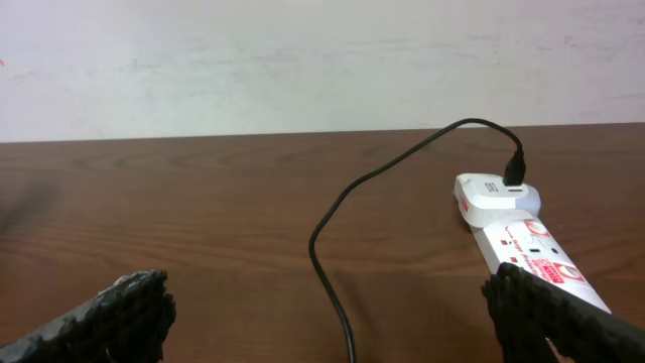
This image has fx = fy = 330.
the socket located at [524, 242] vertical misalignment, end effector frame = 10.5 centimetres down
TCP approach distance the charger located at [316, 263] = 19.5 centimetres
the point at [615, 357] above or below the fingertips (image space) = below
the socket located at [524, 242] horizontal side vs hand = right
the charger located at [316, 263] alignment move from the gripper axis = 0.4 centimetres left, 14.4 centimetres down
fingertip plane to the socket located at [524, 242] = 17.8 centimetres
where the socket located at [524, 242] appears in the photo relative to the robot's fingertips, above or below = above
